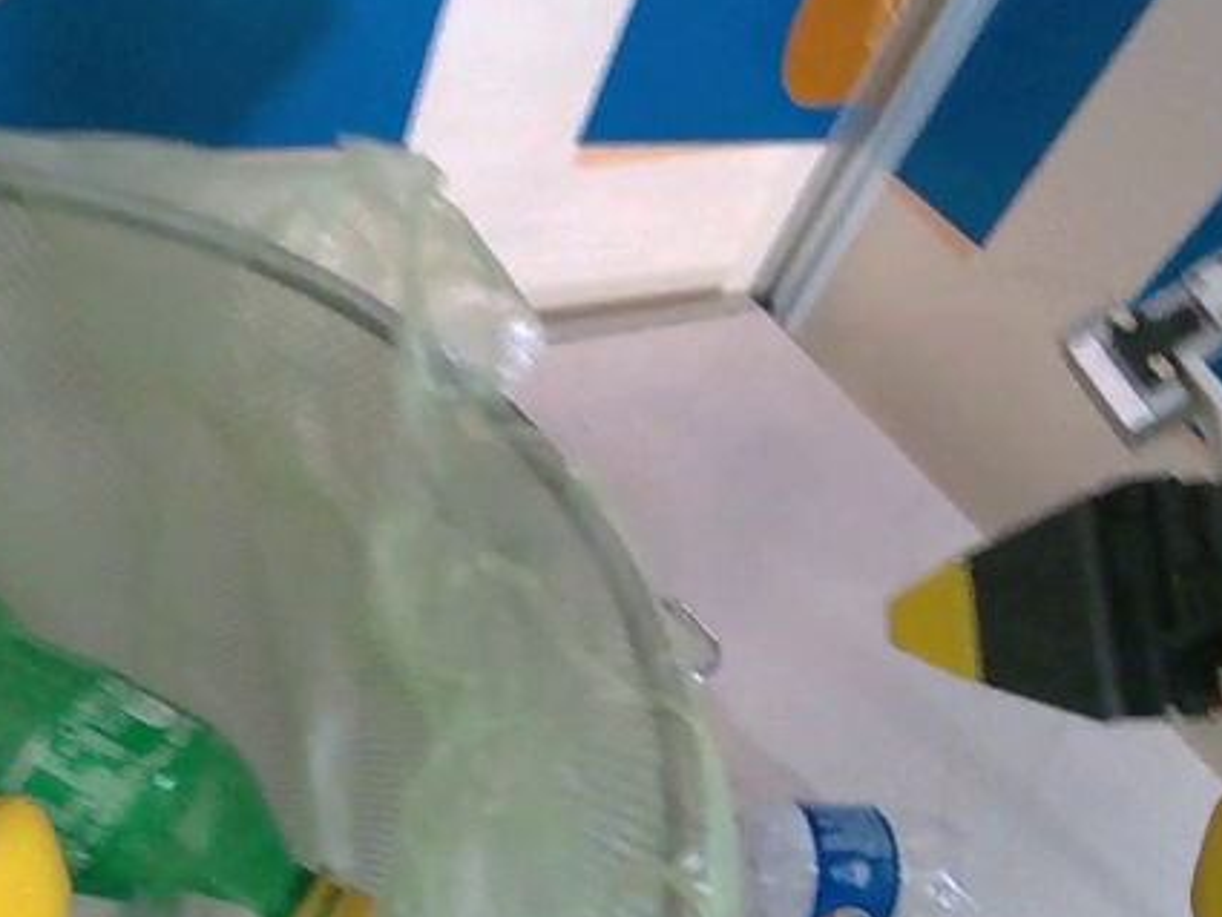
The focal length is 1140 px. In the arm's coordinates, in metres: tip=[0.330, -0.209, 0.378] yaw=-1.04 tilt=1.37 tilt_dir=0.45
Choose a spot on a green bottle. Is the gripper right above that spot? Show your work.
Green bottle: at (50, 743)
Where the gripper would land: below the image
Offset right in the image ~ -0.080 m
Offset up in the image ~ 0.117 m
Image right, in the arm's axes = (cos(yaw), sin(yaw)) = (cos(-1.04), sin(-1.04)) = (0.506, -0.862)
Image up, in the arm's axes = (-sin(yaw), cos(yaw)) = (0.862, 0.506)
Move = offset right * image right + offset up * image up = -0.080 * (0.506, -0.862) + 0.117 * (0.862, 0.506) = (0.060, 0.128) m
Target = tip + move = (0.330, -0.209) + (0.060, 0.128) = (0.390, -0.081) m
Distance to move = sqrt(0.060**2 + 0.128**2) = 0.141 m
Lined up (within 0.02 m)? 0.141 >= 0.02, so no
